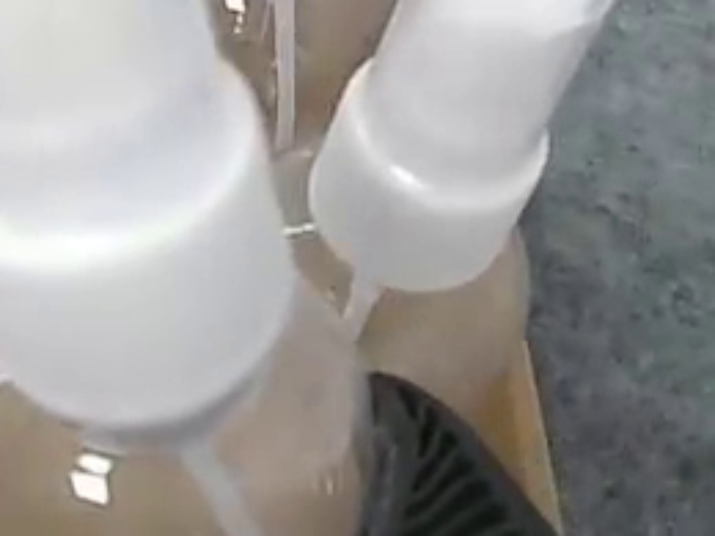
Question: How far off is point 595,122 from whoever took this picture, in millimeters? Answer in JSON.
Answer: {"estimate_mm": 301}

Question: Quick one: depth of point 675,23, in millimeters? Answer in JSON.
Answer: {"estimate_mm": 318}

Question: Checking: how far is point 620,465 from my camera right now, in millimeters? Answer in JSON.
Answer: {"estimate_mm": 266}

